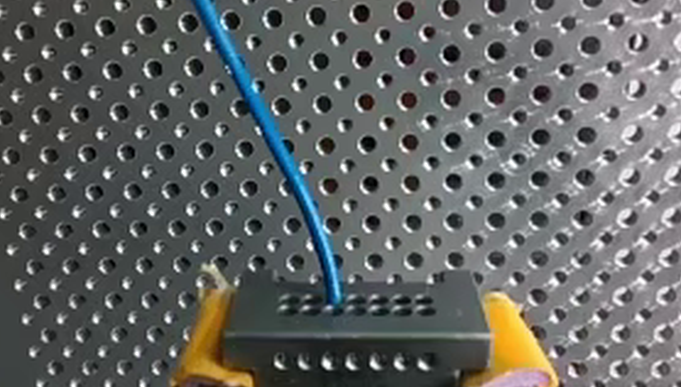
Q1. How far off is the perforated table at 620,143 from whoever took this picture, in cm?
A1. From the lens, the perforated table at 620,143 is about 33.8 centimeters away.

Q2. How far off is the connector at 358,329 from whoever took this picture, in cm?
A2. From the lens, the connector at 358,329 is about 11.2 centimeters away.

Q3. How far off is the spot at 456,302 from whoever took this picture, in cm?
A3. From the lens, the spot at 456,302 is about 11.8 centimeters away.

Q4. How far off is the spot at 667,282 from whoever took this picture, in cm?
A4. From the lens, the spot at 667,282 is about 35.5 centimeters away.

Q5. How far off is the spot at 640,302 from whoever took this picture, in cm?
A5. From the lens, the spot at 640,302 is about 35.9 centimeters away.

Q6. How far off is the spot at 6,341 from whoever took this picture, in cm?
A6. From the lens, the spot at 6,341 is about 41.0 centimeters away.

